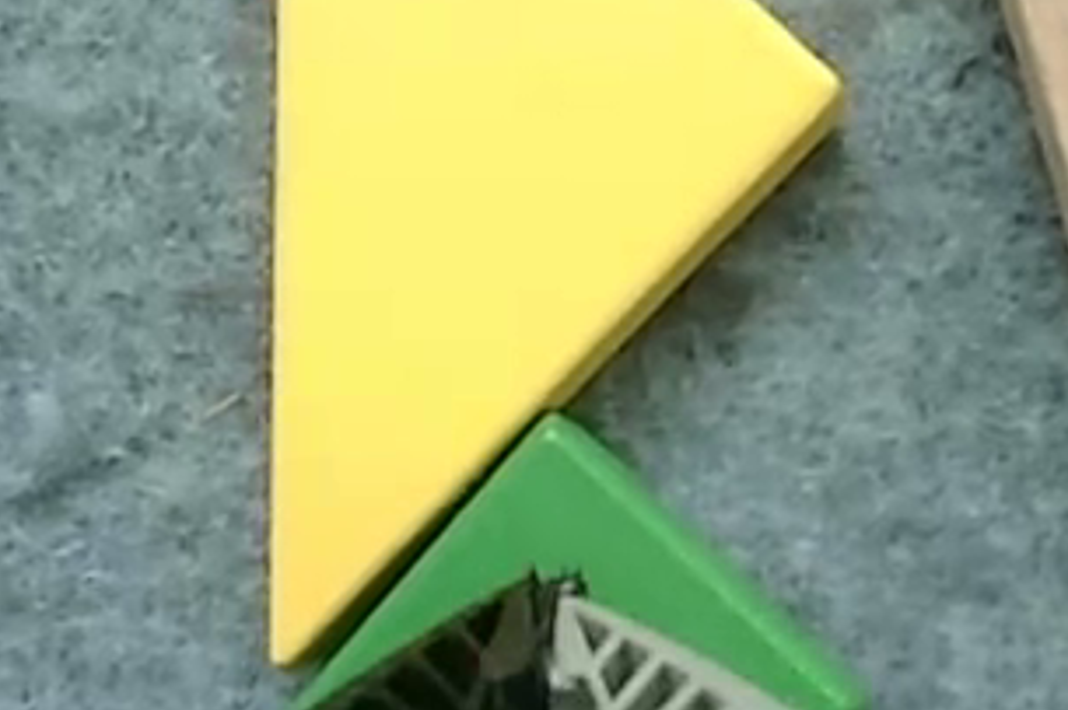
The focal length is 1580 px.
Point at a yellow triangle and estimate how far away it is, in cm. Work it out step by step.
Pixel: (537, 106)
Edge pixels: (279, 124), (822, 131)
Span in the image = √((822 − 279)² + (131 − 124)²) = 543 px
Physical span ≈ 4.8 cm
Distance from the camera = focal length × physical span ÷ span in the image = 1580 × 4.8 ÷ 543 = 14.0 cm
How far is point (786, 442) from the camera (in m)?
0.139
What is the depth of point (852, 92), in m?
0.141
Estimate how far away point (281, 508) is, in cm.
14.1
